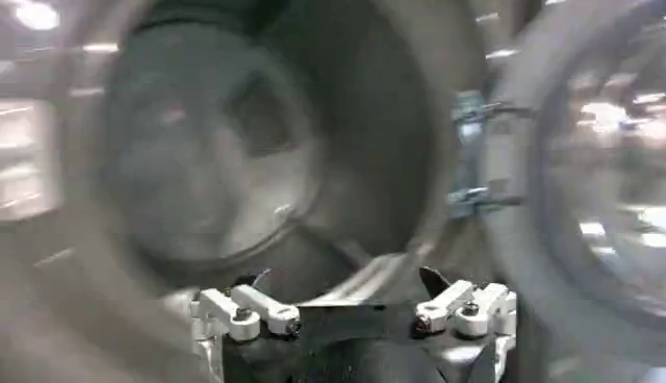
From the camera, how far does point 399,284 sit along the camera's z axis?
0.464 metres

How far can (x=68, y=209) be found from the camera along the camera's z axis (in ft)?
0.922

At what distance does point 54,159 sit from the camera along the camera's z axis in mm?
271

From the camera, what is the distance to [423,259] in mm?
476

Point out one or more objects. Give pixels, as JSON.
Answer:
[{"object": "door", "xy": [583, 156]}]

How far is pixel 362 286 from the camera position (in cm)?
46.8
